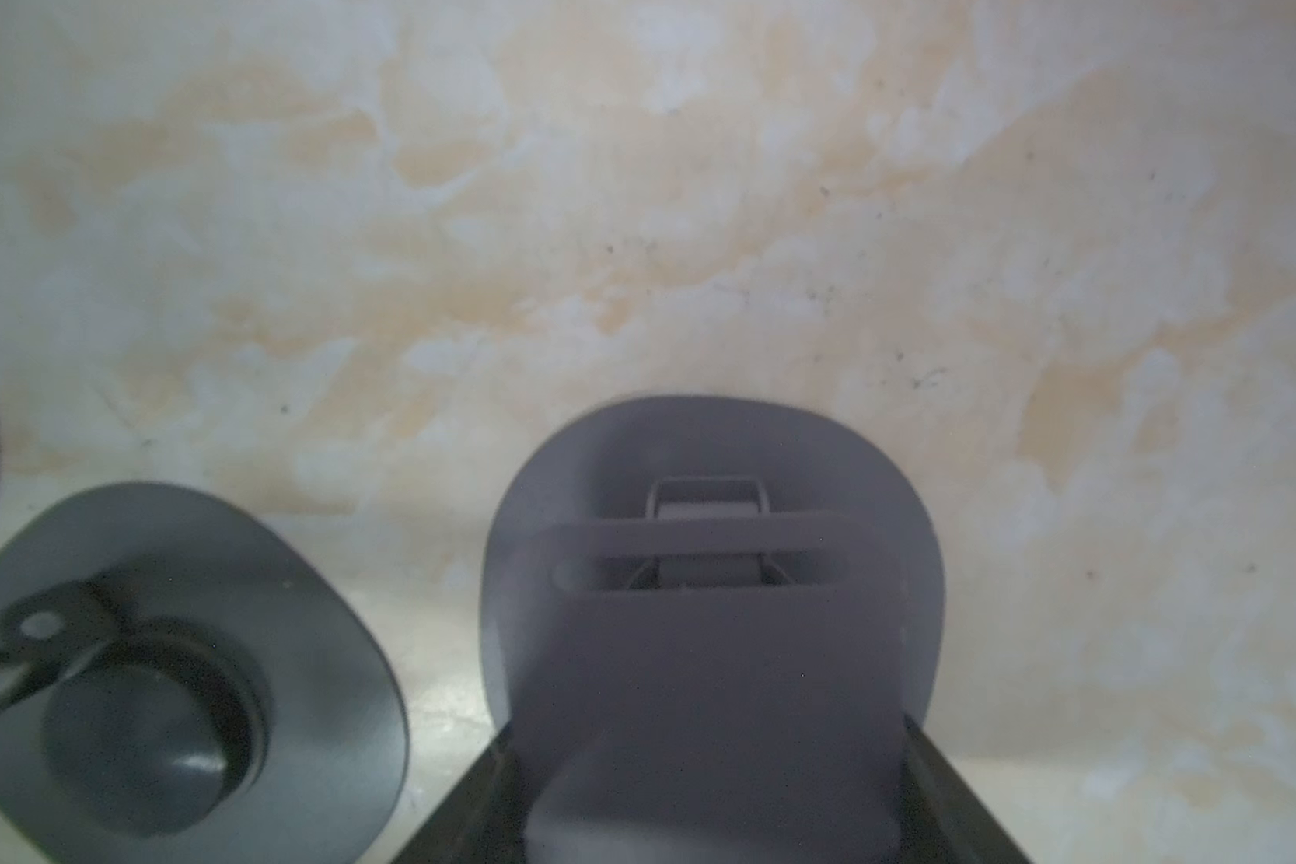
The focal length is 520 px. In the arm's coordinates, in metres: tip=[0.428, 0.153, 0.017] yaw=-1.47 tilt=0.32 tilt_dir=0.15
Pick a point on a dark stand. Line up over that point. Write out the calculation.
Dark stand: at (180, 658)
Going straight down, the gripper lands at: (719, 716)
Offset right in the picture ≈ -0.098 m
Offset up in the picture ≈ 0.011 m
Picture right, in the arm's axes = (cos(yaw), sin(yaw)) = (cos(-1.47), sin(-1.47)) = (0.101, -0.995)
Picture up, in the arm's axes = (-sin(yaw), cos(yaw)) = (0.995, 0.101)
Move = offset right · picture right + offset up · picture up = -0.098 · (0.101, -0.995) + 0.011 · (0.995, 0.101) = (0.001, 0.099) m
Target = tip + move = (0.428, 0.153) + (0.001, 0.099) = (0.429, 0.252) m
Distance to move = √(0.001² + 0.099²) = 0.099 m
Lined up to begin with (within 0.02 m)? 0.099 ≥ 0.02, so no
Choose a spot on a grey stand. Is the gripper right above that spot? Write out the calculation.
Grey stand: at (707, 442)
Going straight down, the gripper lands at: (719, 716)
Offset right in the picture ≈ -0.002 m
Offset up in the picture ≈ 0.048 m
Picture right, in the arm's axes = (cos(yaw), sin(yaw)) = (cos(-1.47), sin(-1.47)) = (0.101, -0.995)
Picture up, in the arm's axes = (-sin(yaw), cos(yaw)) = (0.995, 0.101)
Move = offset right · picture right + offset up · picture up = -0.002 · (0.101, -0.995) + 0.048 · (0.995, 0.101) = (0.048, 0.007) m
Target = tip + move = (0.428, 0.153) + (0.048, 0.007) = (0.476, 0.160) m
Distance to move = √(0.048² + 0.007²) = 0.049 m
Lined up (within 0.02 m)? 0.049 ≥ 0.02, so no
